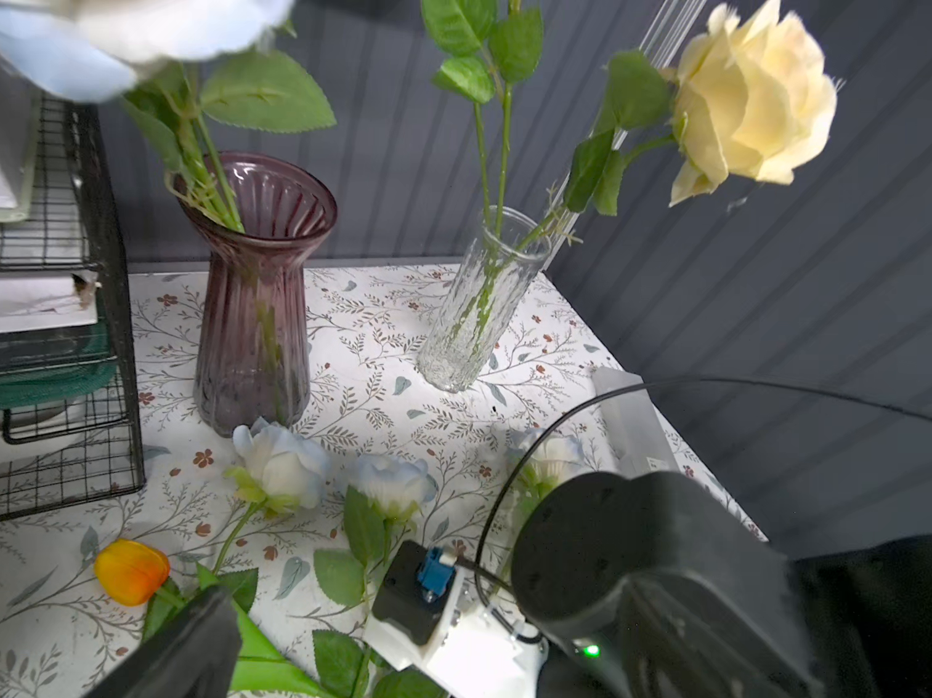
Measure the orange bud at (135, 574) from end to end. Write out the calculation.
Real size ≈ 4.3 cm
Endpoints: (106, 548), (156, 592)
Apparent size = √((156 − 106)² + (592 − 548)²) = 67 px
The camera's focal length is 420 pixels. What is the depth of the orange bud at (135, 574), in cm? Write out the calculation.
Distance from the camera = focal length × real size / apparent size = 420 × 4.3 / 67 = 27.0 cm
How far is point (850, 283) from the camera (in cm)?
46.2
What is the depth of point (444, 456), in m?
0.450
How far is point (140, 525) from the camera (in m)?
0.321
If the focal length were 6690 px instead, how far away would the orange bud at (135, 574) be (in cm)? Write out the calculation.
Distance from the camera = focal length × real size / apparent size = 6690 × 4.3 / 67 = 429.4 cm
